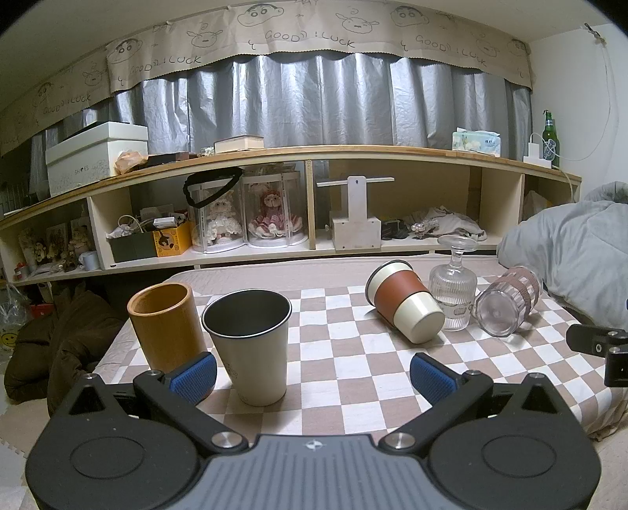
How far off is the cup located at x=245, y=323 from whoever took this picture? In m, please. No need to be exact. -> The cup located at x=245, y=323 sits about 0.30 m away.
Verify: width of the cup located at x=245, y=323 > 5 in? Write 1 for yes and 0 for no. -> 0
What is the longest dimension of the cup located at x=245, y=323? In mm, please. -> 115 mm.
